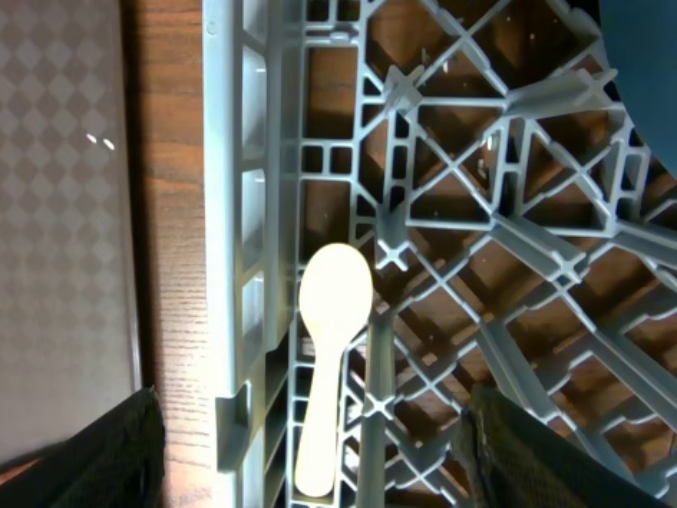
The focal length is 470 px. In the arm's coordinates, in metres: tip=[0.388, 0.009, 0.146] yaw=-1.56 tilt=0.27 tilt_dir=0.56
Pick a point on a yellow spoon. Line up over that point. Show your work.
Yellow spoon: at (336, 287)
Where the gripper would land: (343, 284)
Offset right in the picture ≈ -0.004 m
Offset up in the picture ≈ -0.002 m
Picture right, in the arm's axes = (cos(yaw), sin(yaw)) = (cos(-1.56), sin(-1.56)) = (0.011, -1.000)
Picture up, in the arm's axes = (-sin(yaw), cos(yaw)) = (1.000, 0.011)
Move = offset right · picture right + offset up · picture up = -0.004 · (0.011, -1.000) + (-0.002) · (1.000, 0.011) = (-0.002, 0.004) m
New position = tip + move = (0.388, 0.009) + (-0.002, 0.004) = (0.386, 0.013) m
Length of the move = √((-0.002)² + 0.004²) = 0.004 m
Lined up before moving (within 0.02 m)? 0.004 < 0.02, so yes
